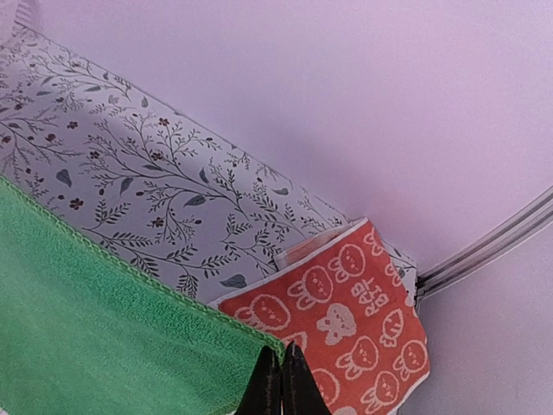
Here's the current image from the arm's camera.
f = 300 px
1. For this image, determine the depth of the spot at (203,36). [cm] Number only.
35
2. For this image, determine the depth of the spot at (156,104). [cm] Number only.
44
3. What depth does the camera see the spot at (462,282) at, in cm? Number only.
42
